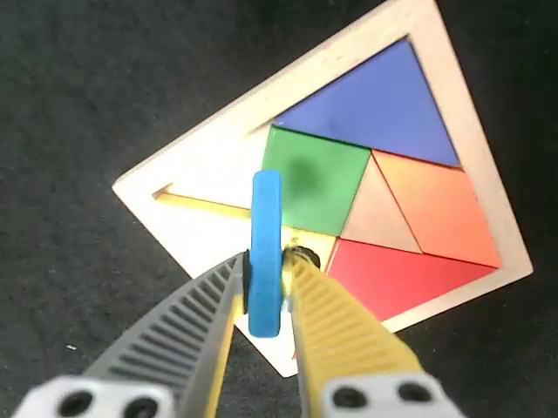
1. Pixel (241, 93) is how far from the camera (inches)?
5.3 inches.
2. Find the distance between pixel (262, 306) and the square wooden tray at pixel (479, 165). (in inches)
3.5 inches.
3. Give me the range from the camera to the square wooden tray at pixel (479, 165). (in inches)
5.5 inches.
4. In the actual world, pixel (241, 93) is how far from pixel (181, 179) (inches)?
1.5 inches.
